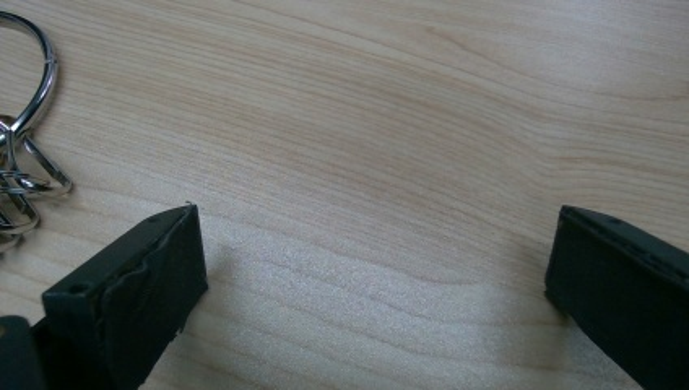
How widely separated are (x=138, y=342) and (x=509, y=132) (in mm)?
121

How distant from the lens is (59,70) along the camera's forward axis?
0.132 m

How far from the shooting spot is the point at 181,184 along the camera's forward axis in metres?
0.111

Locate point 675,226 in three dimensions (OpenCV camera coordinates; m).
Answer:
(0.102, 0.010, 0.108)

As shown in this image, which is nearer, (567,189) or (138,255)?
(138,255)

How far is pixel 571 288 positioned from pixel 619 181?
0.196ft

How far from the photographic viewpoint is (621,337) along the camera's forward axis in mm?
66

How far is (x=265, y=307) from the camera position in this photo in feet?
0.313

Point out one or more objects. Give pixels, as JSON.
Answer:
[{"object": "metal rings", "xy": [25, 122]}]

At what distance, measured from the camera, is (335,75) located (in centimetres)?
13.2

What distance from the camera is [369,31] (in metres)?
0.143

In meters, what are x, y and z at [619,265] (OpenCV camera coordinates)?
(0.052, 0.013, 0.066)

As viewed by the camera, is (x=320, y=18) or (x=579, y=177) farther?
(x=320, y=18)

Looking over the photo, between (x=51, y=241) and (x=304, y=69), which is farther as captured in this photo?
(x=304, y=69)

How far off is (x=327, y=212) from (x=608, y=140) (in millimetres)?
100

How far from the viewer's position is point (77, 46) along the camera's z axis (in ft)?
0.454

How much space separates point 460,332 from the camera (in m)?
0.094
